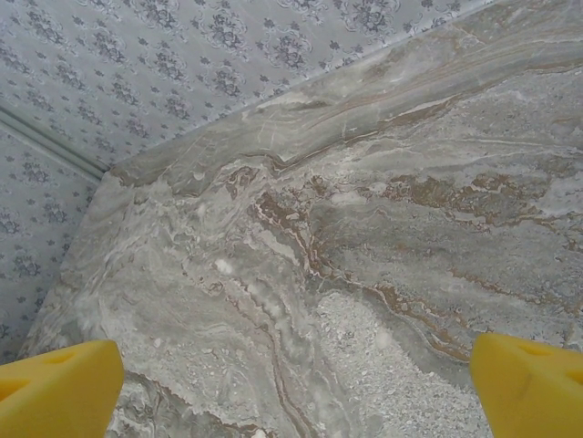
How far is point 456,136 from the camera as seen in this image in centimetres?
30.4

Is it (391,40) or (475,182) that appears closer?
(475,182)

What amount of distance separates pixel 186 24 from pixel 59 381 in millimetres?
489

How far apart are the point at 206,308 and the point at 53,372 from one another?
31.7 centimetres

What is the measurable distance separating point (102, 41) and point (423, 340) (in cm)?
55.6

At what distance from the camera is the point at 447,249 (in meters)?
0.263

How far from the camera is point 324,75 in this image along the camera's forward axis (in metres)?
0.459

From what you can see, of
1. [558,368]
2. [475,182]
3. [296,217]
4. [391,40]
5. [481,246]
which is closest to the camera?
[558,368]

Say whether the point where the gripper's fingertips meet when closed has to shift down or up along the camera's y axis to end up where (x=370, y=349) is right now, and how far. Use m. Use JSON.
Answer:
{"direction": "down", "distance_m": 0.060}

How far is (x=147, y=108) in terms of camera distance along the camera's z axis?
60.8 centimetres

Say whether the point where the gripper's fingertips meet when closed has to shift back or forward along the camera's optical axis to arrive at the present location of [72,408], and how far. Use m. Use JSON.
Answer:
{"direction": "back", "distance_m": 0.019}

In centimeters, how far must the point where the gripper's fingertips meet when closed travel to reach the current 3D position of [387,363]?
18.1

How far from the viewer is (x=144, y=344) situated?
1.338ft

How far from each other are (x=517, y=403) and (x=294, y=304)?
248 mm

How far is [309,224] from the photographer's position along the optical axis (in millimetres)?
352

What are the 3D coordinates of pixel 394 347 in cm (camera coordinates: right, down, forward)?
(7.2, 9.0, 25.1)

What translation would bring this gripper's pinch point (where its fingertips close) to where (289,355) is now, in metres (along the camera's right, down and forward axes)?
(-0.004, 0.078, 0.202)

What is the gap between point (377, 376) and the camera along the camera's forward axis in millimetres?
248

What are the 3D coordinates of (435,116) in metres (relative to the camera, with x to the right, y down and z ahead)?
(0.132, -0.095, 0.328)

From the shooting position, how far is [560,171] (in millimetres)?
244

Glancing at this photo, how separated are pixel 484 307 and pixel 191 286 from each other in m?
0.300

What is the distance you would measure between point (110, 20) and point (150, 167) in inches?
9.28

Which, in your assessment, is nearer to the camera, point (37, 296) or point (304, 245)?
point (304, 245)

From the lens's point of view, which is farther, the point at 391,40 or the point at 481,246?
the point at 391,40

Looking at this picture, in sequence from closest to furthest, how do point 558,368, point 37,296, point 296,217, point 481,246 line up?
point 558,368, point 481,246, point 296,217, point 37,296

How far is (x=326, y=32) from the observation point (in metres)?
0.439

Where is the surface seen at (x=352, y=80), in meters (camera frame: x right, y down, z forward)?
(0.072, -0.165, 0.422)
